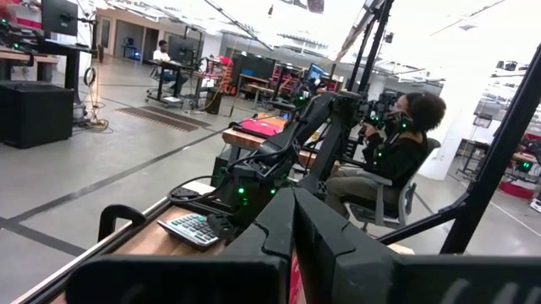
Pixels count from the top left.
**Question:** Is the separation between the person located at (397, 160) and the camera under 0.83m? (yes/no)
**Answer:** No

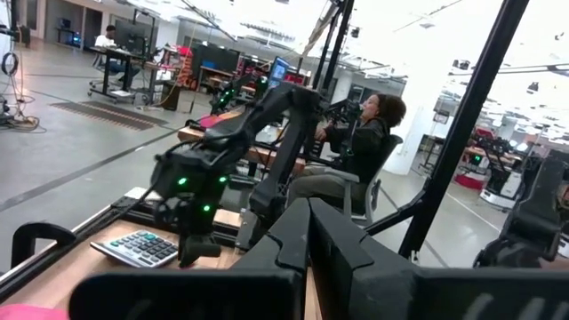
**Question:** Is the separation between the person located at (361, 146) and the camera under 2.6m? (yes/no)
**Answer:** Yes

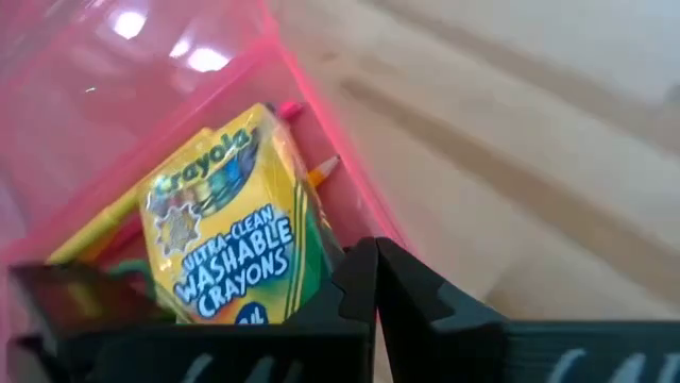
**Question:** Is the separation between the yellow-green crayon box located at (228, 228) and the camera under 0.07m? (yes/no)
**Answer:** No

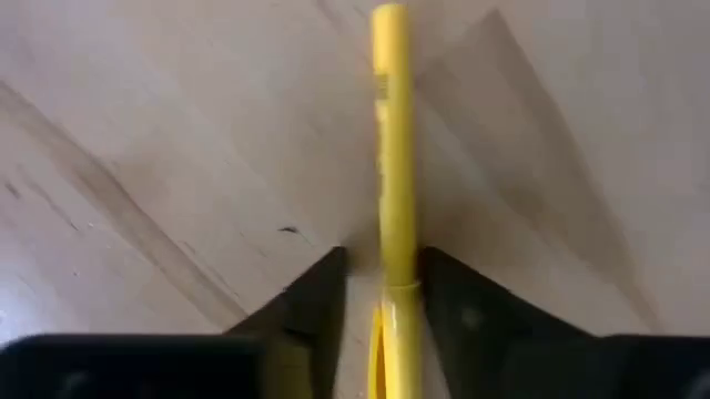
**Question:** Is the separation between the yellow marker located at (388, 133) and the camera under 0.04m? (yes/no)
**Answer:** No

